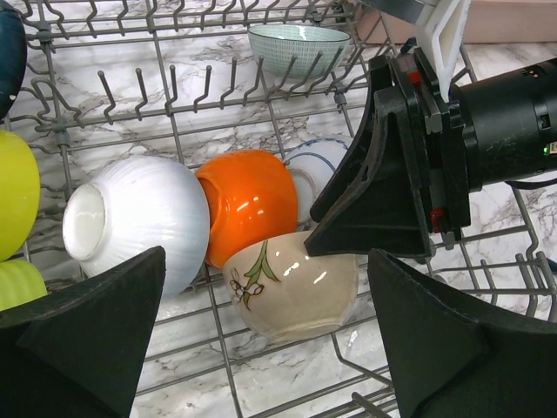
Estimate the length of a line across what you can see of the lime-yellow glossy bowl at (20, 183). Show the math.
True size ≈ 8.8 cm
Edges: (20, 138), (20, 247)
Apparent size = 247 - 138 = 109 px
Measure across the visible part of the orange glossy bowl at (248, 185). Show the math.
True size ≈ 7.0 cm
Edges: (210, 212), (297, 202)
Apparent size = √((297 - 210)² + (212 - 202)²) = 88 px
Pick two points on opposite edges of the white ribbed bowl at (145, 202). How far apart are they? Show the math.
True size ≈ 10.3 cm
Edges: (69, 201), (208, 238)
Apparent size = √((208 - 69)² + (238 - 201)²) = 144 px
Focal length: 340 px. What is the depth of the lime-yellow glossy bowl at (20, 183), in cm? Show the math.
Depth = focal length × true size / apparent size = 340 × 8.8 / 109 = 27.4 cm
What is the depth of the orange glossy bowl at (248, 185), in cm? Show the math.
Depth = focal length × true size / apparent size = 340 × 7.0 / 88 = 27.0 cm
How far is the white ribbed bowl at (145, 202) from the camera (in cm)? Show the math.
Depth = focal length × true size / apparent size = 340 × 10.3 / 144 = 24.3 cm
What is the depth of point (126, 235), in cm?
22.8
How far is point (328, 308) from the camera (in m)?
0.249
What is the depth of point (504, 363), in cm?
5.8
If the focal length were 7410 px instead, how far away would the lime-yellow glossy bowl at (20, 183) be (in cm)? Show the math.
Depth = focal length × true size / apparent size = 7410 × 8.8 / 109 = 598.2 cm
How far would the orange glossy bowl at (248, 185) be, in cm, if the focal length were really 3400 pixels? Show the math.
Depth = focal length × true size / apparent size = 3400 × 7.0 / 88 = 270.5 cm
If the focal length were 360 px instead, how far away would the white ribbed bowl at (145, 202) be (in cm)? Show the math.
Depth = focal length × true size / apparent size = 360 × 10.3 / 144 = 25.8 cm
